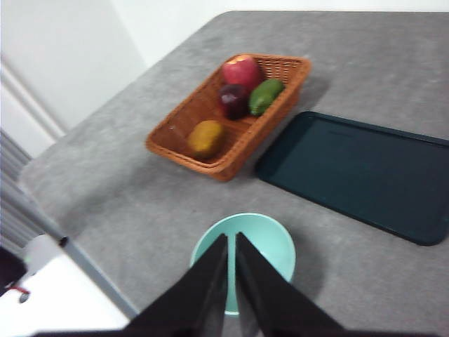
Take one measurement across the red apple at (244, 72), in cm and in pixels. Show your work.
Real span ≈ 6.5 cm
Edges: (227, 83), (257, 65)
Apparent span = √((257 − 227)² + (83 − 65)²) = 35 px
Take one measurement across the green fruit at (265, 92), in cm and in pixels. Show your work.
Real span ≈ 7.1 cm
Edges: (250, 110), (276, 79)
Apparent span = √((276 − 250)² + (110 − 79)²) = 40 px
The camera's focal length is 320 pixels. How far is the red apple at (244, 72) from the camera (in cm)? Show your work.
Distance from the camera = focal length × real span / apparent span = 320 × 6.5 / 35 = 59.4 cm
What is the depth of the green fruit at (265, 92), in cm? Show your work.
Distance from the camera = focal length × real span / apparent span = 320 × 7.1 / 40 = 56.8 cm
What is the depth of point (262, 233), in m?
0.39
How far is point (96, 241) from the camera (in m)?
0.51
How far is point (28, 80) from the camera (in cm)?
125.3
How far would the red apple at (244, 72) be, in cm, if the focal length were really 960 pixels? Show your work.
Distance from the camera = focal length × real span / apparent span = 960 × 6.5 / 35 = 178.3 cm
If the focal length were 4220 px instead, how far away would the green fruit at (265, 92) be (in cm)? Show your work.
Distance from the camera = focal length × real span / apparent span = 4220 × 7.1 / 40 = 749.0 cm
